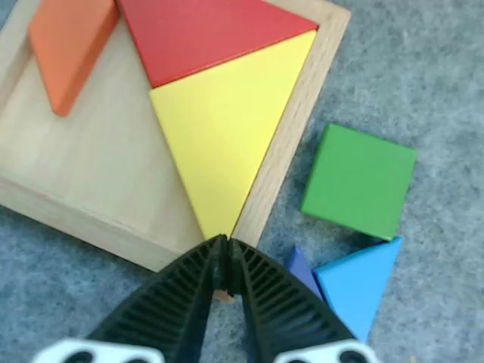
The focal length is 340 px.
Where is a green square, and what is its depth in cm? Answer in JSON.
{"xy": [358, 183], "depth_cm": 12.7}
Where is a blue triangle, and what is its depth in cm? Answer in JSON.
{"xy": [352, 281], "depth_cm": 12.4}
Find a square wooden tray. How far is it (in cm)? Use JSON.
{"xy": [91, 173], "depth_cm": 13.2}
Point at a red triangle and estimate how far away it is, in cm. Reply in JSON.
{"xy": [184, 37], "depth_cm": 13.0}
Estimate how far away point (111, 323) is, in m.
0.081
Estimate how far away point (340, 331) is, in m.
0.080
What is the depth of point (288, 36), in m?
0.132
